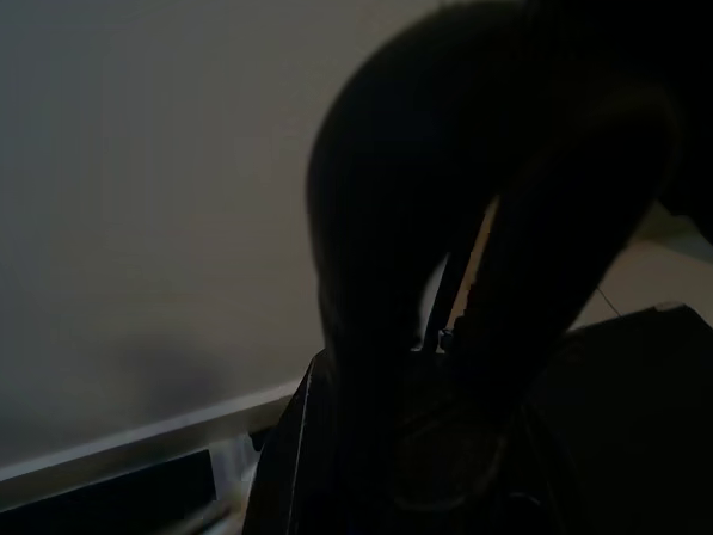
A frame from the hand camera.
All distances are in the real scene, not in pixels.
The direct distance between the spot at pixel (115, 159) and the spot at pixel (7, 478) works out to 514 mm.
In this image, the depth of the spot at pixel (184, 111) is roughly 357 mm.
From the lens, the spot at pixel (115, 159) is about 367 mm away.
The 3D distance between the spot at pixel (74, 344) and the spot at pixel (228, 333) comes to 155 mm.
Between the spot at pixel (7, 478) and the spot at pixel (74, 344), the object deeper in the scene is the spot at pixel (7, 478).
